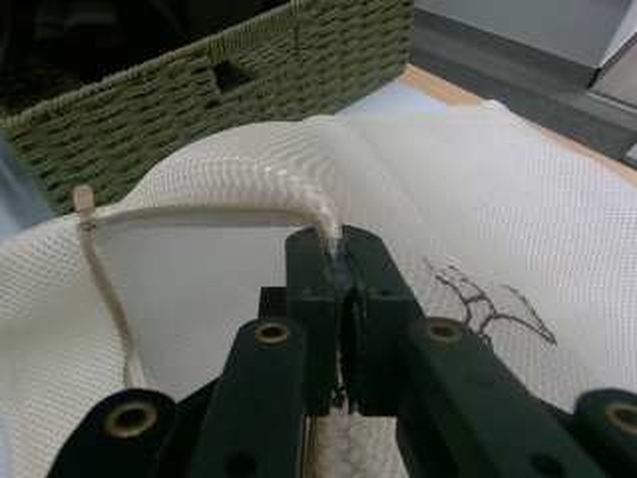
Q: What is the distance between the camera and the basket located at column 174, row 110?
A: about 0.308 m
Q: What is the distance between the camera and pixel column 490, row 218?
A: about 0.316 m
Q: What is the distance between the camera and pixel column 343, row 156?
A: about 0.332 m
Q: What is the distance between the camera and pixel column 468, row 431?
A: about 0.054 m
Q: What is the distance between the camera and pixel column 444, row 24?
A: about 1.769 m
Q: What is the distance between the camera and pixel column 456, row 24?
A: about 1.736 m
